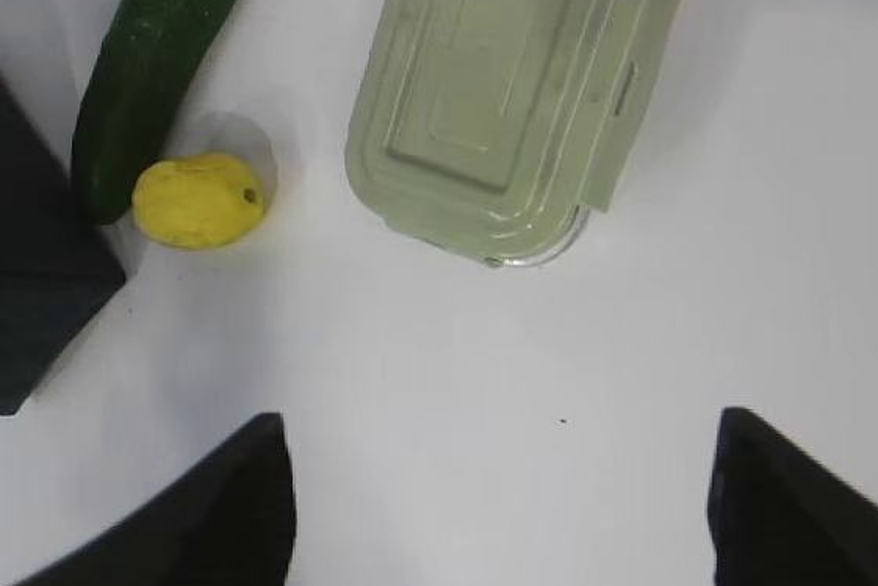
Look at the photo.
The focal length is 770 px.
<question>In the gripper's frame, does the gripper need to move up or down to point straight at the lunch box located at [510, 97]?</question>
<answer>up</answer>
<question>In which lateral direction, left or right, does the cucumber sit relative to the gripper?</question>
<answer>left</answer>
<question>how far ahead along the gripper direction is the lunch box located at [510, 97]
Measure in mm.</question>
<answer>174 millimeters</answer>
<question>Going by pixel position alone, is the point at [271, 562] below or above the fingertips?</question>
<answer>below</answer>
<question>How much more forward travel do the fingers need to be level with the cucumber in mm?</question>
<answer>298 millimeters</answer>
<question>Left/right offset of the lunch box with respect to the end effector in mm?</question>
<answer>right 8 millimeters</answer>
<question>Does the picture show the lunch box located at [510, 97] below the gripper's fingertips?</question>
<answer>no</answer>
